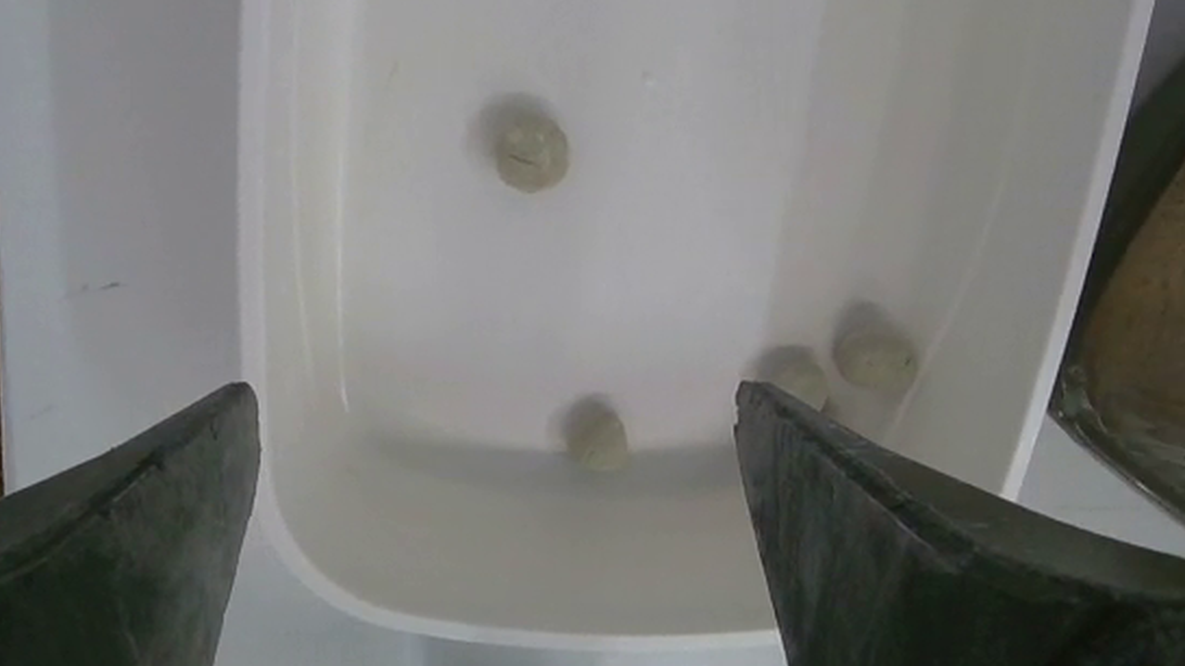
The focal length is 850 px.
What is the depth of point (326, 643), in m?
0.44
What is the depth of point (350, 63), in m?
0.37
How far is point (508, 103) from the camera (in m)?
0.38
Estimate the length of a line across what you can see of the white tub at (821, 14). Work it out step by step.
Physical span ~ 32.9 cm
Edges: (241, 211), (1097, 211)
Span in pixels = 1097 - 241 = 856 px
